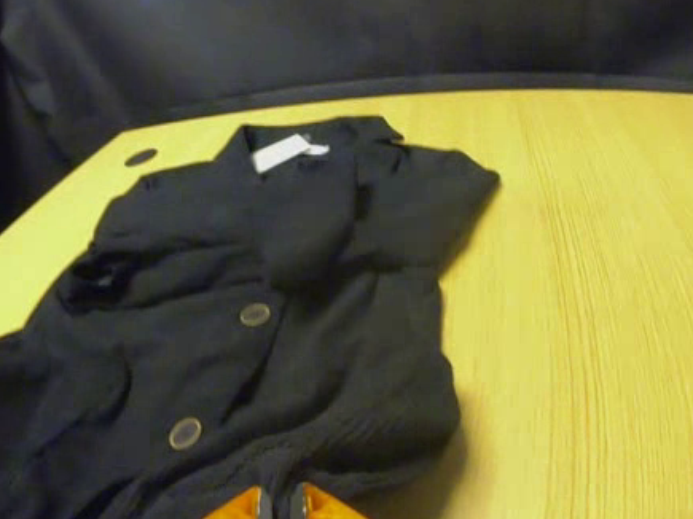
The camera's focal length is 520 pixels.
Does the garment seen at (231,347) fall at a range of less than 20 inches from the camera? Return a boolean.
True

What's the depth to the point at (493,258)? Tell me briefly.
Depth: 14.2 inches.

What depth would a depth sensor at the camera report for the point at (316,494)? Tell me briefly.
5.0 inches.

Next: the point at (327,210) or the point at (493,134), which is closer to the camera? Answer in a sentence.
The point at (327,210) is closest.

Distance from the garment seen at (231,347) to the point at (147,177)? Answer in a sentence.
I get 13.8 inches.

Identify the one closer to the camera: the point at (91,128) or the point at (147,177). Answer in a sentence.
The closer one is the point at (147,177).

